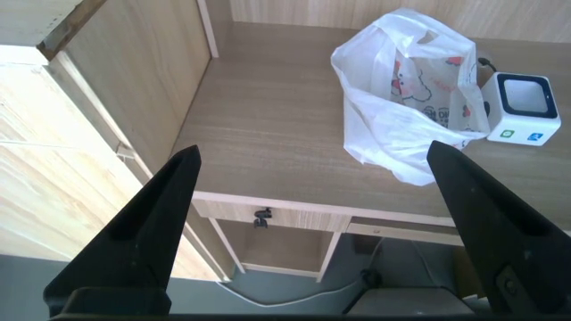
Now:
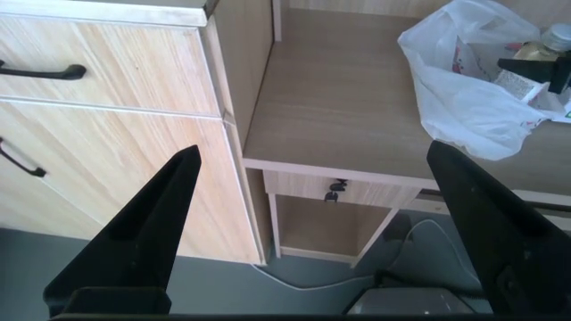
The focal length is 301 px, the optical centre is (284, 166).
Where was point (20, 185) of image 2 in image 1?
out of view
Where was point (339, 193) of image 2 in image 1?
[267, 220]
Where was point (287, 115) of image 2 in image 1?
[213, 138]
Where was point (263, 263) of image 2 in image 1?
[226, 279]
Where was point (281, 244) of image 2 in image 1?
[242, 261]
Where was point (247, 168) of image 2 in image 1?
hidden
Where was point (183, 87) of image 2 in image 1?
[60, 123]
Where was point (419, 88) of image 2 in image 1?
[348, 108]
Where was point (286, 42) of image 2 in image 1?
[225, 58]
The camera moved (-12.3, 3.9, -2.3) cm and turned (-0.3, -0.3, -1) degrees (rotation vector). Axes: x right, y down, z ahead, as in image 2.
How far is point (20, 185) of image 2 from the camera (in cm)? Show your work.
In image 1: out of view, so can't triangulate
Estimated depth ≈ 67.8 cm
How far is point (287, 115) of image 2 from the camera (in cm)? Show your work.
In image 1: (213, 138)
Lens distortion: small
Corrected for the turn = (213, 138) rotated by (0.3, 0.3, 1) degrees = (215, 135)
Shift in x = 215 − 287 = -72 px
Pixels from centre = 215 − 284 = -69 px
Depth = (focal length × move right − pixels from centre × move ahead) ÷ shift = (301 × (-12.3) − (-69) × (-2.3)) ÷ (-72) = (-3702.3 − 158.7) ÷ (-72) = -3861 ÷ (-72) = 53.6 cm
